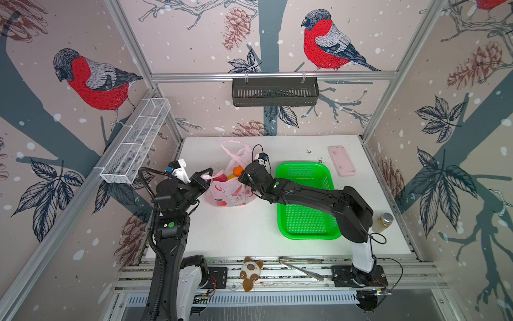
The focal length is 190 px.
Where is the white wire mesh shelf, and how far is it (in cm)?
(131, 147), 77.9 cm
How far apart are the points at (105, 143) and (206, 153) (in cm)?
53.8
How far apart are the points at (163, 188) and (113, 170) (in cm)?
30.2
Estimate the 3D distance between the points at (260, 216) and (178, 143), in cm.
76.2
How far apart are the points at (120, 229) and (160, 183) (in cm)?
42.0
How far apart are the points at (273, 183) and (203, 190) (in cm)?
23.9
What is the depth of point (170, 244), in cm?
49.1
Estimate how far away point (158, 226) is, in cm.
52.6
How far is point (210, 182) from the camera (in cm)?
68.8
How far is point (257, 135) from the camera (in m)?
1.289
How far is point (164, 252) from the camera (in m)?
0.476
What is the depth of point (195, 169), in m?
1.091
